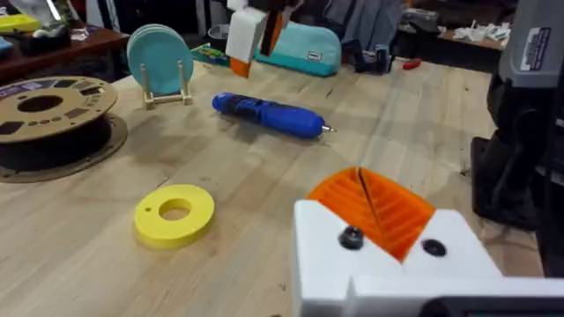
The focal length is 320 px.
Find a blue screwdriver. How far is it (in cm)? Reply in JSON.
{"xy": [294, 120], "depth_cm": 51.3}
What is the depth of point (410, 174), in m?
0.467
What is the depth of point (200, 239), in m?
0.355
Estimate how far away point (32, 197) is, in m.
0.397
